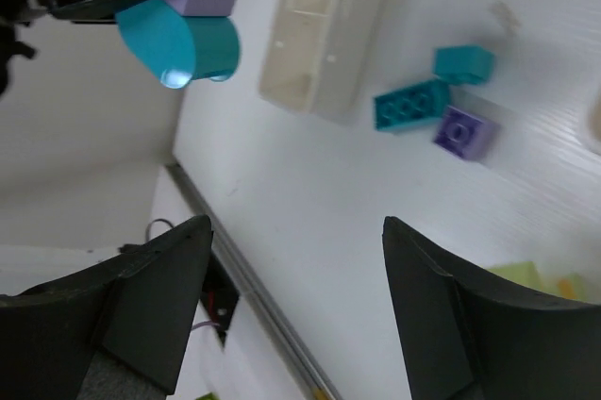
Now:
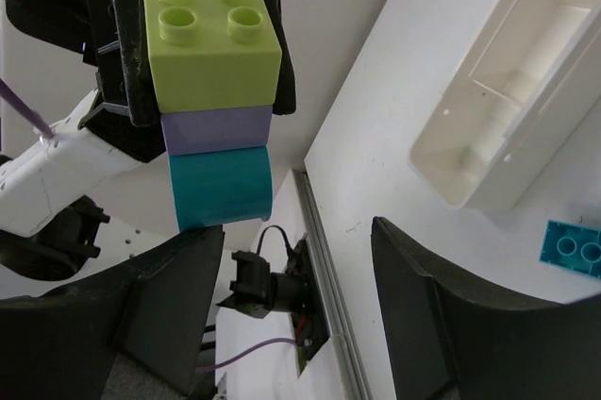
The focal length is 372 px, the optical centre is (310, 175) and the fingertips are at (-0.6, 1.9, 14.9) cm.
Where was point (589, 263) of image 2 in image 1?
[406, 115]
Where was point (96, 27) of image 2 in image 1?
out of view
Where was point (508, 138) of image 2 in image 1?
[325, 38]
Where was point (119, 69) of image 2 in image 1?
out of view
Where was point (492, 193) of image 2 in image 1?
[329, 93]
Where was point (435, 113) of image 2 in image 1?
[269, 46]
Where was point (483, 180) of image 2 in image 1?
[319, 84]
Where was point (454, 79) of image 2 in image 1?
[277, 11]
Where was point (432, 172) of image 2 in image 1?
[282, 97]
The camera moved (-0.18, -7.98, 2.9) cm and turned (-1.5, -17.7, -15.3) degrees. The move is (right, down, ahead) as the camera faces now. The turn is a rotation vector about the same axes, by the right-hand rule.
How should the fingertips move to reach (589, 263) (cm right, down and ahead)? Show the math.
Same point in image 1: (406, 115)
Lens distortion: small
Without the rotation = (406, 115) rotated by (1.5, 17.7, 15.3) degrees = (560, 144)
Disparity in y = 144 − 263 = -119 px
Pixels from centre = 144 − 175 = -31 px
Depth = (focal length × move down − pixels from centre × move ahead) ÷ disparity = (372 × (-7.98) − (-31) × 2.9) ÷ (-119) = (-2968.56 − (-89.9)) ÷ (-119) = -2878.66 ÷ (-119) = 24.2 cm
Right of the camera ≈ 18.4 cm
Down from the camera ≈ 5.8 cm
Offset = (right, down, depth) − fingertips = (18.4, 5.8, 24.2) − (-0.6, 1.9, 14.9) = (19.0, 3.9, 9.3) cm
Would the fingertips close on that exact spot? no
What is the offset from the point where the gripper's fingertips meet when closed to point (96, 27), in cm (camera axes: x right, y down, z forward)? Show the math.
Same point in image 1: out of view, so can't triangulate
Estimated depth ≈ 14.8 cm
Right of the camera = (x − centre x) × depth ÷ focal length = (96 − 310) × 14.8 ÷ 372 = -8.5 cm
Down from the camera = (y − centre y) × depth ÷ focal length = (27 − 175) × 14.8 ÷ 372 = -5.9 cm
Offset = (right, down, depth) − fingertips = (-8.5, -5.9, 14.8) − (-0.6, 1.9, 14.9) = (-7.9, -7.8, -0.1) cm
Would the fingertips close on that exact spot? no
